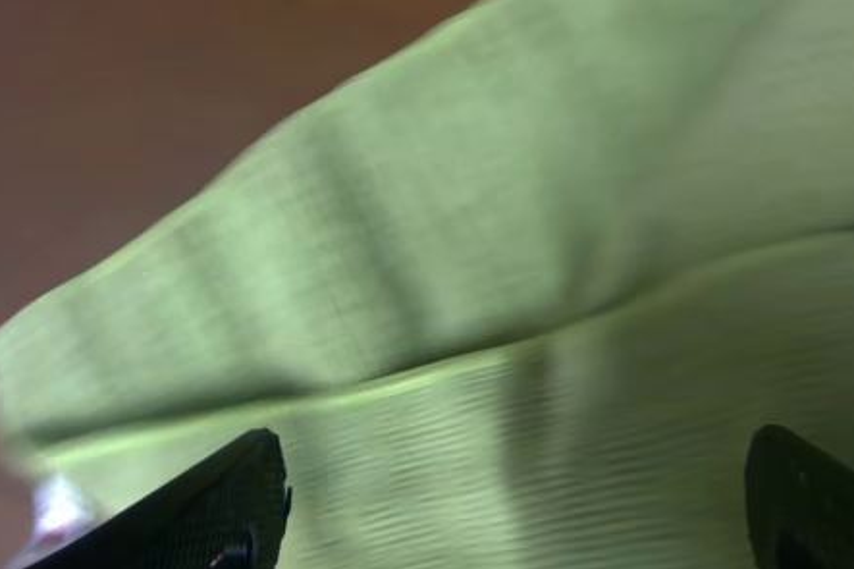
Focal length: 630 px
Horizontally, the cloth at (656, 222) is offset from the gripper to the right.
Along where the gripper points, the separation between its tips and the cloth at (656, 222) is 7.7 cm.
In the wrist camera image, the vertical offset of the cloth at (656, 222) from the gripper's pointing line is 1.0 cm up.
